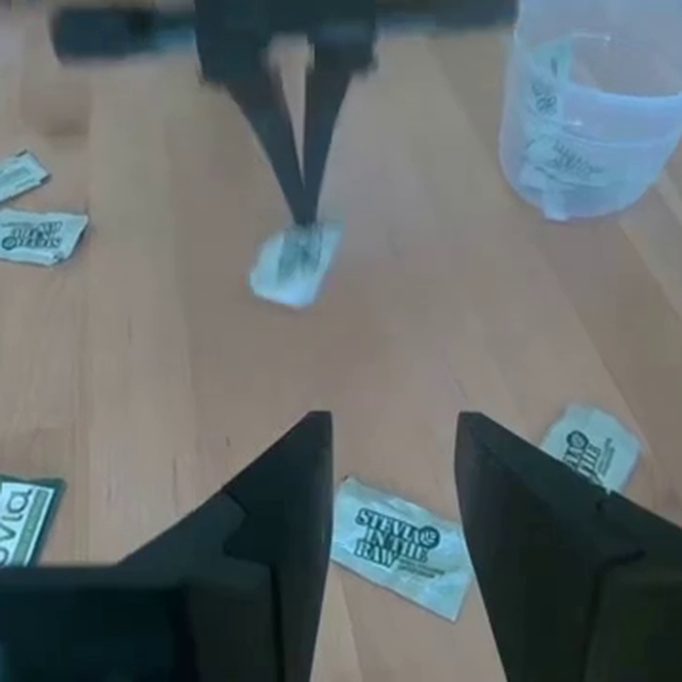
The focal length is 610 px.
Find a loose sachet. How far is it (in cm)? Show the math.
Pixel: (398, 542)
Edges: (382, 586), (418, 506)
Size in pixels = √((418 − 382)² + (586 − 506)²) = 88 px
Physical size ≈ 3.3 cm
Depth = focal length × physical size ÷ size in pixels = 610 × 3.3 ÷ 88 = 22.9 cm
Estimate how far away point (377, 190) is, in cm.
35.2
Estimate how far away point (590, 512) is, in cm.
6.6
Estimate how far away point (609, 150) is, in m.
0.283
